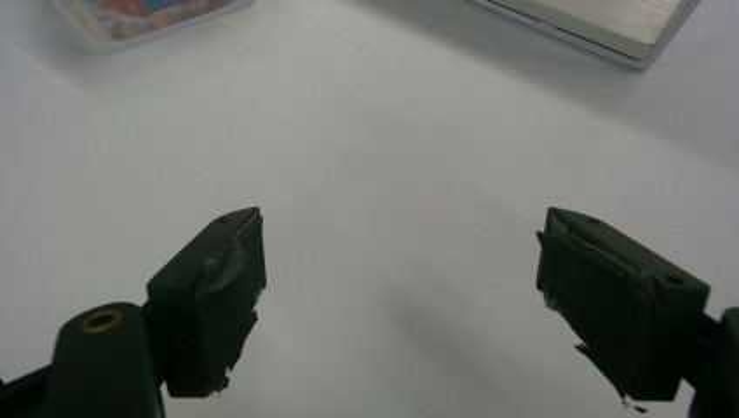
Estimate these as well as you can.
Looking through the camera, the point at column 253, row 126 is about 20.5 cm away.
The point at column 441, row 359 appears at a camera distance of 14.4 cm.
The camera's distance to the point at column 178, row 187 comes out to 18.8 cm.
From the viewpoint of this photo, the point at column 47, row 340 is 15.4 cm away.
